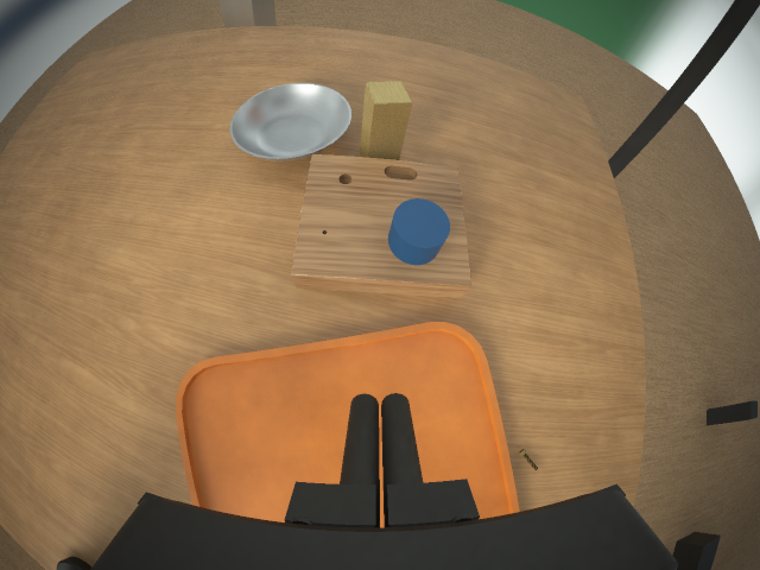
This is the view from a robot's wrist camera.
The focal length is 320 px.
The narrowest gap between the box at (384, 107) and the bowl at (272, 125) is 17 millimeters.
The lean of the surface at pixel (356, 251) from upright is 90°.
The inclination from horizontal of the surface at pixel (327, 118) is 34°.
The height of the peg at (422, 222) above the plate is 34 millimeters.
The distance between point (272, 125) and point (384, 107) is 190 millimeters.
